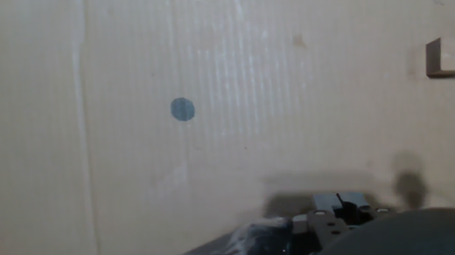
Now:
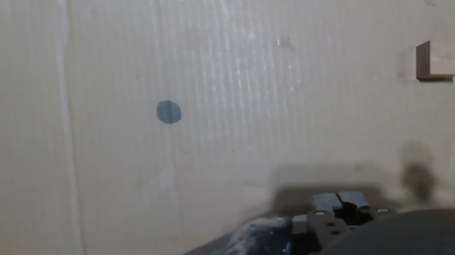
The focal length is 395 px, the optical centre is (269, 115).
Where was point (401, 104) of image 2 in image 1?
[411, 100]
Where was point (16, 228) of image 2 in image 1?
[32, 224]
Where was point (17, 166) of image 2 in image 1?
[34, 163]
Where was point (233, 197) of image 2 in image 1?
[246, 193]
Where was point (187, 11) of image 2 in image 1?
[201, 10]
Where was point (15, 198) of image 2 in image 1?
[31, 195]
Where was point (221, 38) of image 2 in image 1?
[234, 37]
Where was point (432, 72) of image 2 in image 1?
[443, 68]
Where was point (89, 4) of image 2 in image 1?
[105, 4]
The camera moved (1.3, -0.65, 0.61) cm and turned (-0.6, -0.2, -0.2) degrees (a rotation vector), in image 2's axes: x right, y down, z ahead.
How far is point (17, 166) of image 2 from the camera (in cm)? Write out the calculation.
Same point in image 1: (34, 163)
Lens distortion: small
Corrected for the turn = (34, 163) rotated by (0.6, 0.2, 0.2) degrees = (36, 158)
Disparity in x = 36 - 17 = 19 px
Pixels from centre = 36 - 269 = -233 px
Depth = (focal length * move right - pixels from centre * move ahead) / disparity = (395 * 1.3 - (-233) * 0.61) / 19 = (513.5 - (-142.13)) / 19 = 655.63 / 19 = 34.5 cm
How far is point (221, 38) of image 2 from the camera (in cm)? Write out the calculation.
Same point in image 1: (234, 37)
Lens distortion: small
Corrected for the turn = (234, 37) rotated by (0.6, 0.2, 0.2) degrees = (236, 33)
Disparity in x = 236 - 221 = 15 px
Pixels from centre = 236 - 269 = -33 px
Depth = (focal length * move right - pixels from centre * move ahead) / disparity = (395 * 1.3 - (-33) * 0.61) / 15 = (513.5 - (-20.13)) / 15 = 533.63 / 15 = 35.6 cm
